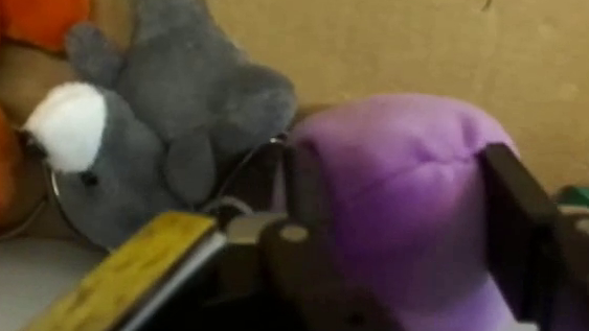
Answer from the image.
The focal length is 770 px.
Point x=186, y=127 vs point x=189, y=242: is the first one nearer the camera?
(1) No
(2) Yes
(1)
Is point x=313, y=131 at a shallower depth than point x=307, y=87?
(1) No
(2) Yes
(2)
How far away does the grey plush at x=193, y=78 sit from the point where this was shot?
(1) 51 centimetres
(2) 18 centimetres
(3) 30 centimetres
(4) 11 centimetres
(2)
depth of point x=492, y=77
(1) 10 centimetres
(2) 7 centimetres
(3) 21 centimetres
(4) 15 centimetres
(3)
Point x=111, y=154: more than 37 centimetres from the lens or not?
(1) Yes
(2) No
(2)
